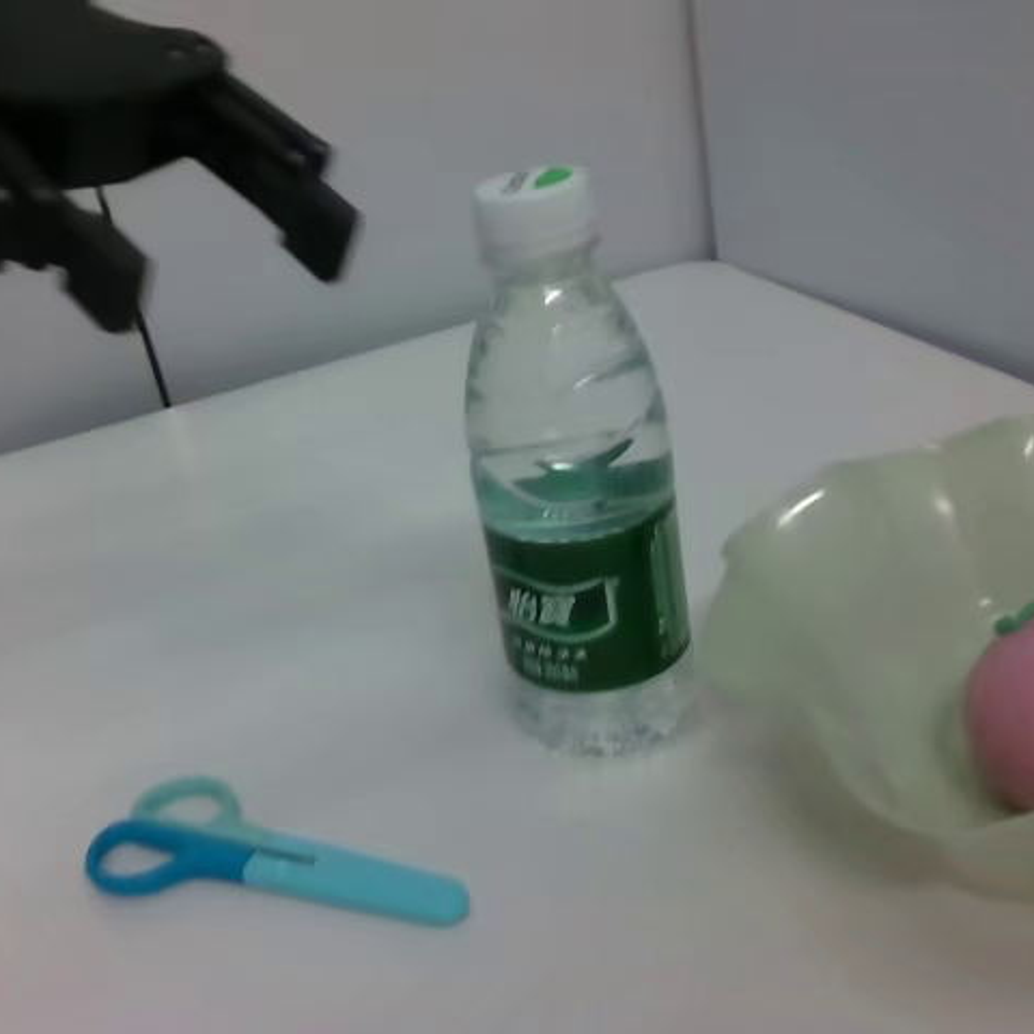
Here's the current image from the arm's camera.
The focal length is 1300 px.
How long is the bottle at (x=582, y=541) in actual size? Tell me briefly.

0.18 m end to end.

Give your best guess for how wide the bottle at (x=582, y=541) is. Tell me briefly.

Close to 0.06 m.

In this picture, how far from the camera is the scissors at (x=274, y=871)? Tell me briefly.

Somewhere near 0.38 m.

